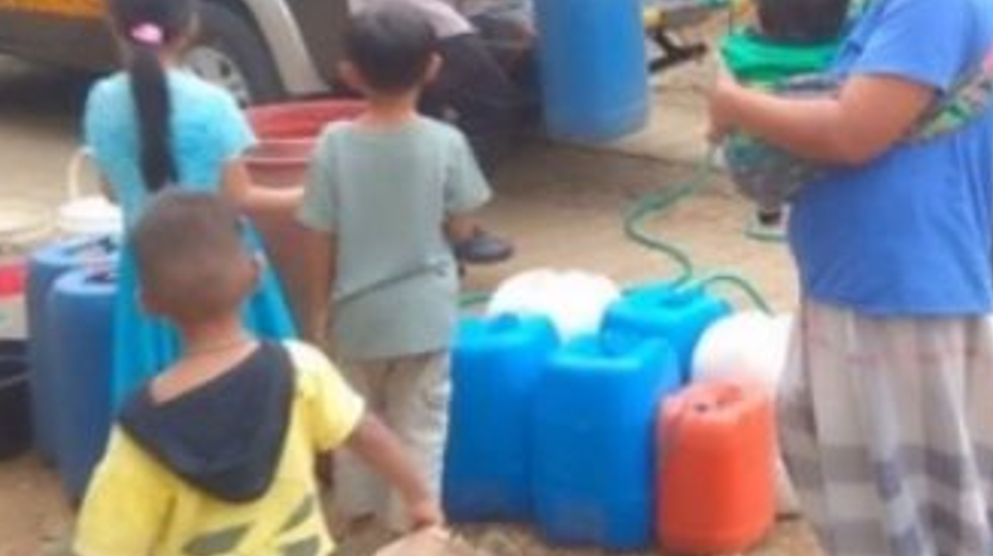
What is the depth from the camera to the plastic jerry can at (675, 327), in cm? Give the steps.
Edge pixels: (601, 320), (690, 375)
Physical size across the view: about 23.9 cm
Size in the image = sqrt((690 - 601)^2 + (375 - 320)^2) = 105 px
Focal length: about 1730 px
Distance from the camera = focal length * physical size / size in the image = 1730 * 23.9 / 105 = 393.8 cm
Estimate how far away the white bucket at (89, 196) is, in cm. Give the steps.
Edge pixels: (83, 149), (83, 236)
Physical size across the view: about 22.5 cm
Size in the image = 236 - 149 = 87 px
Distance from the camera = focal length * physical size / size in the image = 1730 * 22.5 / 87 = 447.4 cm
